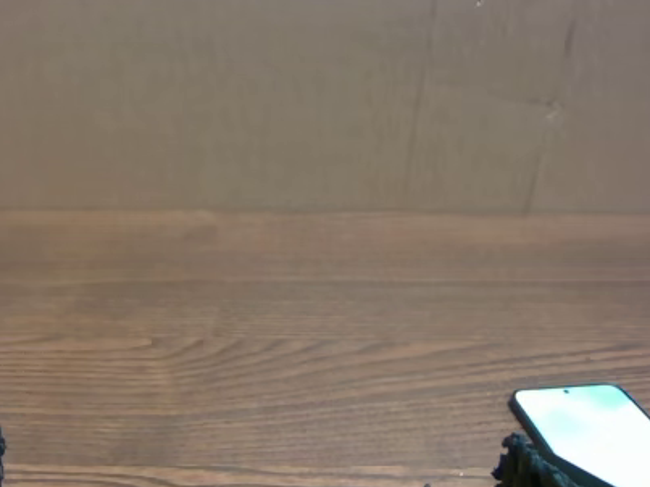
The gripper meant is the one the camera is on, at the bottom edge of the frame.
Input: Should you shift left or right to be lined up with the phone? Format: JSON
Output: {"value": "right"}
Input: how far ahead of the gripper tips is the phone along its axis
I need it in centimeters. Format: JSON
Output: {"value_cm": 17.5}
